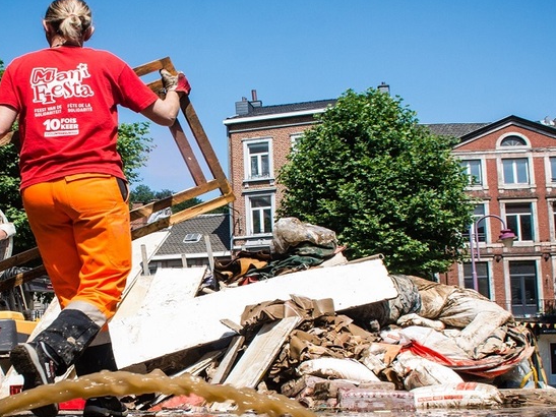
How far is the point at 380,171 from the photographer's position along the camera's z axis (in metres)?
37.9

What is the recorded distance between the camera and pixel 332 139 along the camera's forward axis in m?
39.6

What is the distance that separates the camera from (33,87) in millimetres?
4411

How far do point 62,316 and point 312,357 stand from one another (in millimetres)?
4490

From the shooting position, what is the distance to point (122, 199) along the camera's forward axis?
174 inches

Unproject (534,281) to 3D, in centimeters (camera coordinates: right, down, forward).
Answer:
(1370, 389, 4692)

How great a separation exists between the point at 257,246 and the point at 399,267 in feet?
46.2

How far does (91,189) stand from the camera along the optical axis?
4.25 m

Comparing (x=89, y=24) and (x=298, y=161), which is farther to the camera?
(x=298, y=161)

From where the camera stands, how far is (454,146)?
47.9m

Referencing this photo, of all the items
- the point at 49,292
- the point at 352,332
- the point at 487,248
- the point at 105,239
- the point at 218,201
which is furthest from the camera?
the point at 487,248

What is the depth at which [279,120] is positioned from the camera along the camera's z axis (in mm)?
51905

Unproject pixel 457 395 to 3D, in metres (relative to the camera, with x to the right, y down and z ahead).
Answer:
(1.52, 1.58, 7.39)

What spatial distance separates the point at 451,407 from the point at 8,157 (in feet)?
95.8

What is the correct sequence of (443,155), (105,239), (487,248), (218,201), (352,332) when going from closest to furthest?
(105,239), (218,201), (352,332), (443,155), (487,248)

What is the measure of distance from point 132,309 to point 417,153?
3004 cm

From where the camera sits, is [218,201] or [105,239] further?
[218,201]

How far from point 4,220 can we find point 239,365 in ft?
8.41

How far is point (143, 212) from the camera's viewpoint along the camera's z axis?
552 cm

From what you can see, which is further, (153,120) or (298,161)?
(298,161)

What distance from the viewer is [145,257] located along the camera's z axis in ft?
40.9

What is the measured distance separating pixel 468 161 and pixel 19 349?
45975 mm

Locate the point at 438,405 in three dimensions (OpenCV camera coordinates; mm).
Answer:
(1323, 1619, 7199)
